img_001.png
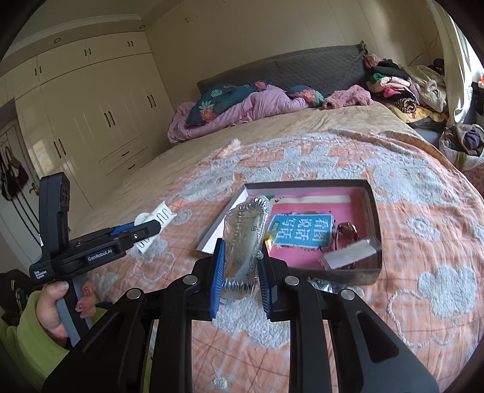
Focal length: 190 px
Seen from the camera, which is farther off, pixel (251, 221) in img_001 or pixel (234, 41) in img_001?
pixel (234, 41) in img_001
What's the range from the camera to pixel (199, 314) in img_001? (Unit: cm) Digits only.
6.0
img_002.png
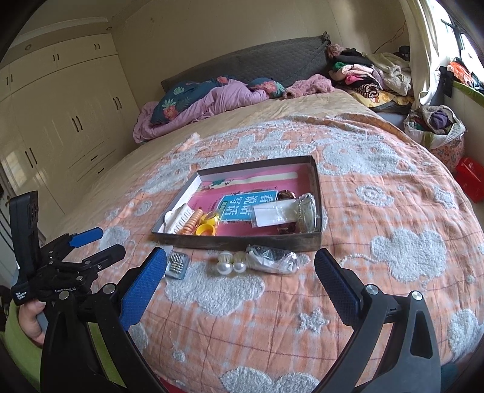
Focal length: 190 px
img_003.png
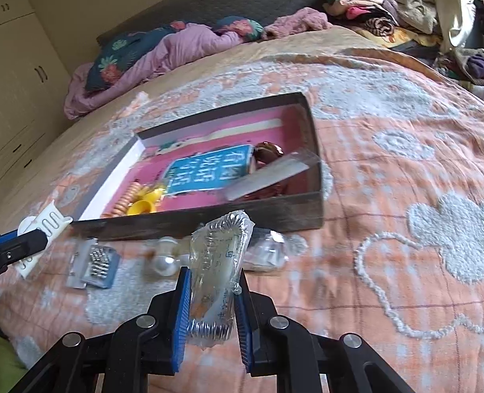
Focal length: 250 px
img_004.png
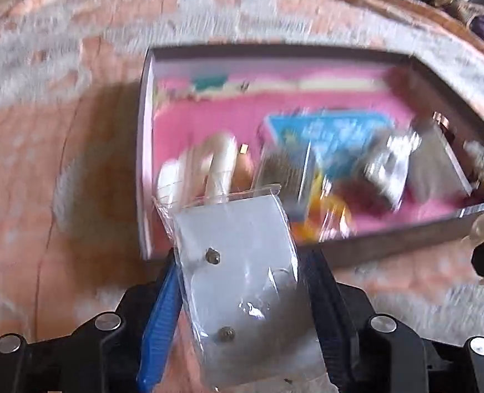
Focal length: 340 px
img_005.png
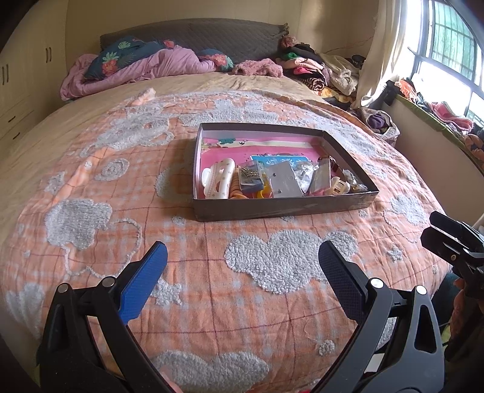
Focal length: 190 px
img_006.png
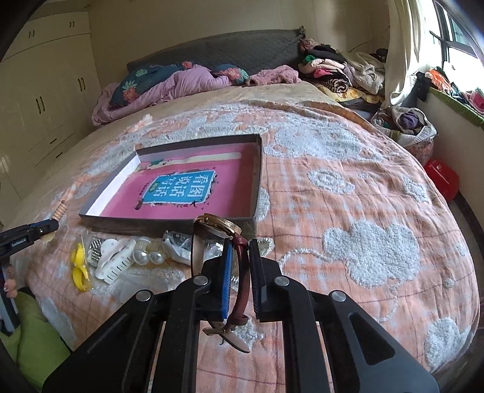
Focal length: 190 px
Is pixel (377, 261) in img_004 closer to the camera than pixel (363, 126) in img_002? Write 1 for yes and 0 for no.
1
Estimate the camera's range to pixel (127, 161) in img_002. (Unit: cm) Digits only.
124.6
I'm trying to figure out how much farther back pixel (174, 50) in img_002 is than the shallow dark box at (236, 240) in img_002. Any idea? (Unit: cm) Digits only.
155.7
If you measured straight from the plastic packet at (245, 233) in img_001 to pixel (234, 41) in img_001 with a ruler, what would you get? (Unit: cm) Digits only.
263.5
